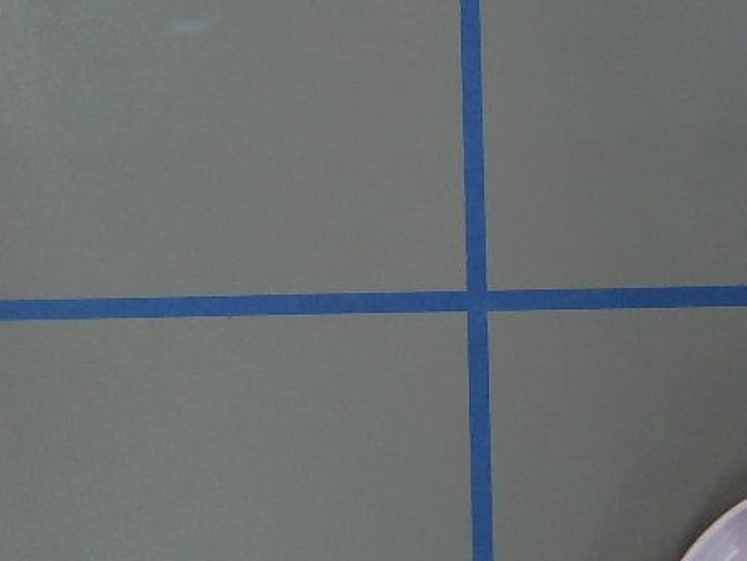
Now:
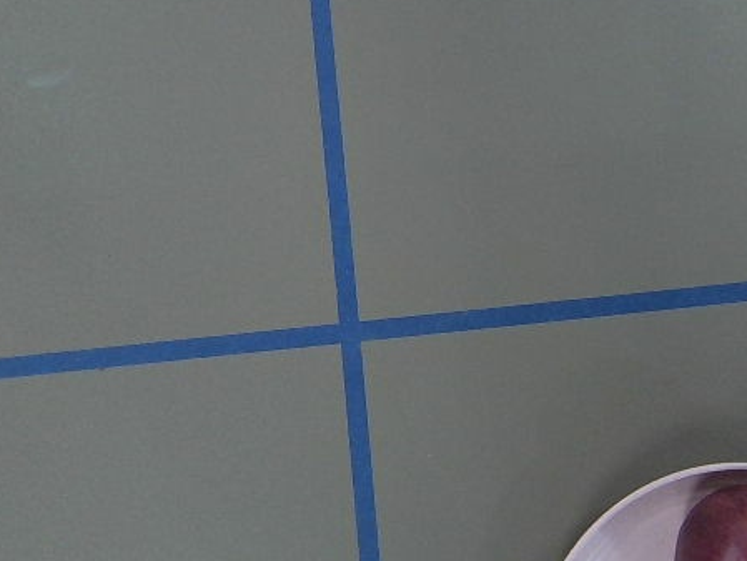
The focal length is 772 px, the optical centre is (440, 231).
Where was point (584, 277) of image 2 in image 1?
[723, 264]
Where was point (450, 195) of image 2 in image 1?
[589, 169]
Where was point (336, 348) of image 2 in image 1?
[463, 316]
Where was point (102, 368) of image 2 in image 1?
[229, 316]
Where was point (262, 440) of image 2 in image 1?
[382, 401]
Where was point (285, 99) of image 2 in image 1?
[427, 60]
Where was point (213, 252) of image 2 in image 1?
[346, 209]
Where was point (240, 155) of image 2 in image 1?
[379, 114]
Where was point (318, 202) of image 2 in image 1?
[454, 167]
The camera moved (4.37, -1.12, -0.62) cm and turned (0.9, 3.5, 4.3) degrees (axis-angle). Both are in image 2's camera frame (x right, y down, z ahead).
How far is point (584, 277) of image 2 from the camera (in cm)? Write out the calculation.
Match in image 1: (723, 264)
Lens distortion: small
Corrected for the turn = (723, 264) rotated by (-0.9, -3.5, -4.3) degrees = (673, 256)
Shift in x = 673 - 584 = 89 px
Pixels from centre = 673 - 440 = 233 px
Depth = (focal length * move right - pixels from centre * move ahead) / shift = (772 * 4.37 - 233 * (-0.62)) / 89 = (3373.64 - (-144.46)) / 89 = 3518.1 / 89 = 39.5 cm
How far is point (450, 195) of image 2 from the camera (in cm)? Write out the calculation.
Match in image 1: (589, 169)
Lens distortion: small
Corrected for the turn = (589, 169) rotated by (-0.9, -3.5, -4.3) degrees = (536, 173)
Shift in x = 536 - 450 = 86 px
Pixels from centre = 536 - 440 = 96 px
Depth = (focal length * move right - pixels from centre * move ahead) / shift = (772 * 4.37 - 96 * (-0.62)) / 86 = (3373.64 - (-59.52)) / 86 = 3433.16 / 86 = 39.9 cm
